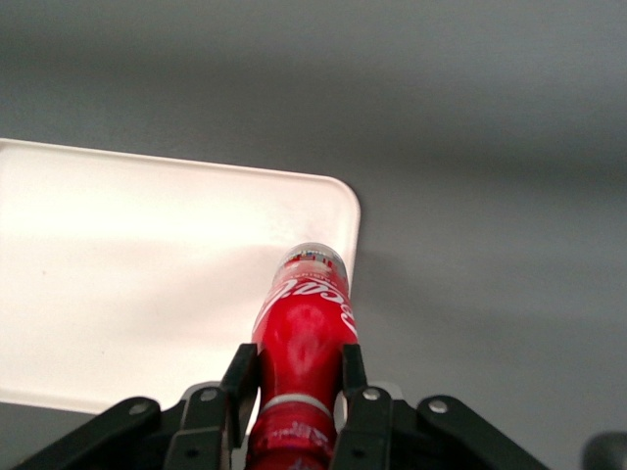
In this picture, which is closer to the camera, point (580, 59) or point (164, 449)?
point (164, 449)

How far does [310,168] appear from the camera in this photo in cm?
36.3

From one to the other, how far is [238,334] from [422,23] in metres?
0.347

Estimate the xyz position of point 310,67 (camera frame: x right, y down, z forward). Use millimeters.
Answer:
(-7, -160, 356)

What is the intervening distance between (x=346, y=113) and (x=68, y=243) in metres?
0.301

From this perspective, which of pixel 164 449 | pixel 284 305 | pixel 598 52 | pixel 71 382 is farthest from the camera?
pixel 71 382

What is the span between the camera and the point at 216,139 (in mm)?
362

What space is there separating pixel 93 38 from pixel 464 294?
435 millimetres

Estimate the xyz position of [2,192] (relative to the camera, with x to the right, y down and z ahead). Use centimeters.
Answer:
(-31.1, -4.3, 36.8)

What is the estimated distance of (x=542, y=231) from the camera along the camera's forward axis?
0.365 m

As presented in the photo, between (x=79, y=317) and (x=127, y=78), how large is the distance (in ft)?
0.790

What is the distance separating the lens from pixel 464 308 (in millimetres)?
372

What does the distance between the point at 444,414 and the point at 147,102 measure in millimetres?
372

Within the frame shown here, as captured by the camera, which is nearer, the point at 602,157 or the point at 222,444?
the point at 222,444

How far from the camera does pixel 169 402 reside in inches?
15.02

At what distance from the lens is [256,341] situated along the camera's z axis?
16.2 cm

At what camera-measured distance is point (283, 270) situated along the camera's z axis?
230mm

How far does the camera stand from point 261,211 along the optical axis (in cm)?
36.5

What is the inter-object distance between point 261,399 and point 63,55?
393 mm

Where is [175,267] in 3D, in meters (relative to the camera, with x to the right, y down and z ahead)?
(-0.140, 0.032, 0.371)

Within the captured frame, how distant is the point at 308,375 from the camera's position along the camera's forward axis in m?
0.139

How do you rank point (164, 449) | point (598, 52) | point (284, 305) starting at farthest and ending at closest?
1. point (598, 52)
2. point (284, 305)
3. point (164, 449)

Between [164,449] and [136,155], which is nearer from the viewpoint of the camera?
[164,449]
